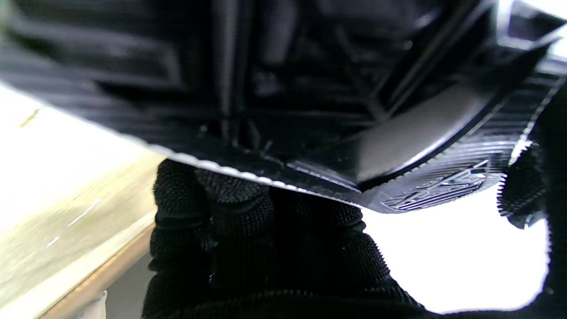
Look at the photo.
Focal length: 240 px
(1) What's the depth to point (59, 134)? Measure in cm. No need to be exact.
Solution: 12cm
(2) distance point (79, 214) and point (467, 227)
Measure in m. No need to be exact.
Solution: 0.60m
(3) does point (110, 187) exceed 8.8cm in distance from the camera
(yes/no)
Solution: yes
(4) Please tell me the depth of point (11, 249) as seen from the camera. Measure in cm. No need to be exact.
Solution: 18cm
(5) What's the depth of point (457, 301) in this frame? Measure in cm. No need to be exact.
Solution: 45cm
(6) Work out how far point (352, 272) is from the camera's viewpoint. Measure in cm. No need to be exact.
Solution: 9cm
